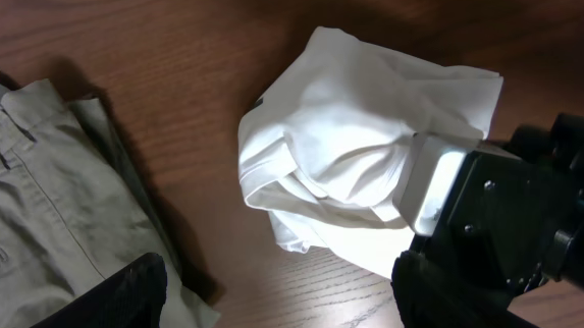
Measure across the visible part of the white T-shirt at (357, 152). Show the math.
Real size ≈ 19.0 cm
Edge pixels: (331, 248), (386, 48)
Apparent size = √((386 - 331)² + (248 - 48)²) = 207 px
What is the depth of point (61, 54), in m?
0.354
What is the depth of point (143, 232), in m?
0.303
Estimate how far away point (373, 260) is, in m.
0.293
